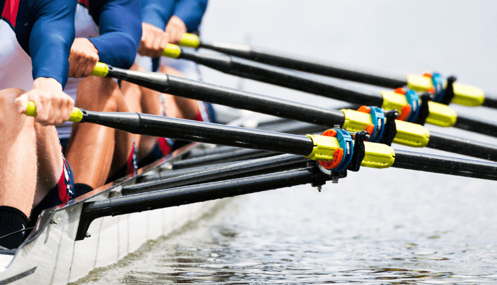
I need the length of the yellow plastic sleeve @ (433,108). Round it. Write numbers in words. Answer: Twenty-five centimetres.
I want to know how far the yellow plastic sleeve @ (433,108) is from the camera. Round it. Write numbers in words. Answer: Two hundred forty-six centimetres.
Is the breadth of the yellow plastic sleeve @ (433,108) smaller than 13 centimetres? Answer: Yes.
